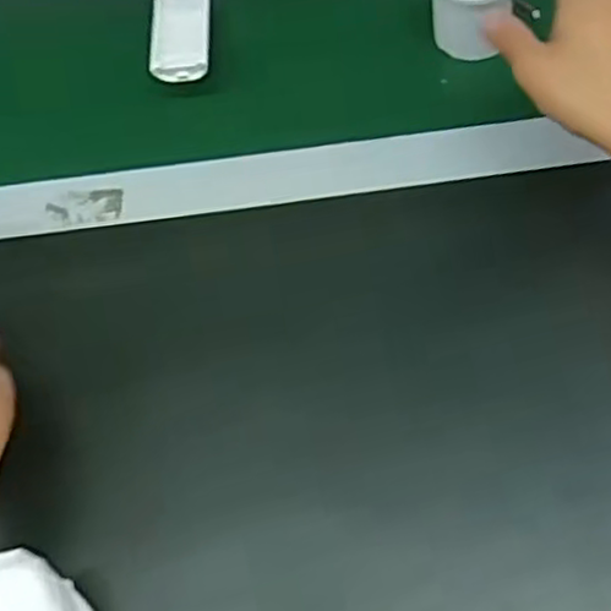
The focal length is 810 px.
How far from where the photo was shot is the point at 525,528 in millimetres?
388

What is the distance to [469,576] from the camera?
37.5 cm

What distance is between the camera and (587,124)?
378 millimetres

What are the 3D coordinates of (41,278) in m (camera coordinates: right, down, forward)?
(-0.142, -0.015, 0.478)

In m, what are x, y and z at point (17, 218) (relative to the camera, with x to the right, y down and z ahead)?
(-0.163, -0.050, 0.506)

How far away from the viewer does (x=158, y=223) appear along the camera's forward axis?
1.640 ft

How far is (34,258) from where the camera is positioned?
0.48 m

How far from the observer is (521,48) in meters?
0.40

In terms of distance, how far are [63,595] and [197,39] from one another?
0.33m

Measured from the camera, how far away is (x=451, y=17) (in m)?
0.51

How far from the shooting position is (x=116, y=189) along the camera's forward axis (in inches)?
20.08

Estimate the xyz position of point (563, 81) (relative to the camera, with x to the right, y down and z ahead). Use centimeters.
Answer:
(12.8, -11.1, 38.5)

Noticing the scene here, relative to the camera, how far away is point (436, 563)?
0.39 m
